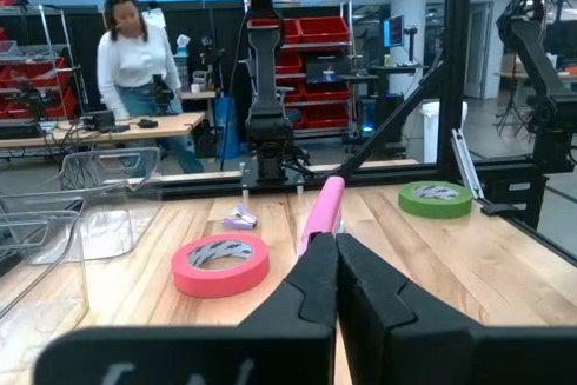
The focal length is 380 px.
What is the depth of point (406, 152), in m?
4.358
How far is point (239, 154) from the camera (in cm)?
466.2
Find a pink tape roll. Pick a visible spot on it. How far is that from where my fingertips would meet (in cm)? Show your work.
Where the fingertips would meet: pixel (337, 254), depth ≈ 11.0 cm
Pink tape roll: pixel (200, 283), depth ≈ 43.1 cm
Forward = object depth - fingertip depth = 43.1 - 11.0 = 32.1 cm
Right of the fingertips ≈ -12.5 cm
Down from the fingertips ≈ 8.9 cm
Distance = √(forward² + right² + down²) = √(32.1² + (-12.5)² + 8.9²) = 35.6 cm
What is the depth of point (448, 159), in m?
0.782
